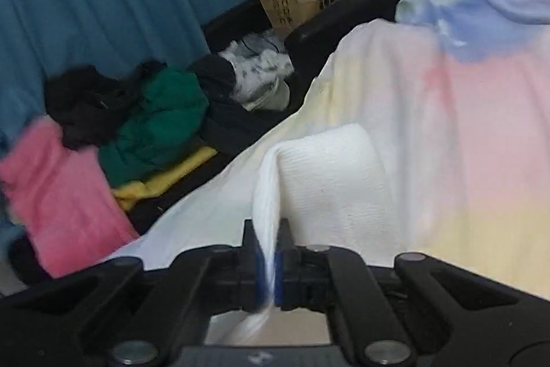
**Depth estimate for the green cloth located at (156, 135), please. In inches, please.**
It's roughly 39.6 in from the lens.

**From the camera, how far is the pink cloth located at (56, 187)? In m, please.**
1.043 m or so.

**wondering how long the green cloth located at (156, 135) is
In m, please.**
0.332 m, roughly.

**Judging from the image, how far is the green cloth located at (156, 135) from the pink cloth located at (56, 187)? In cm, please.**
Looks like 32.6 cm.

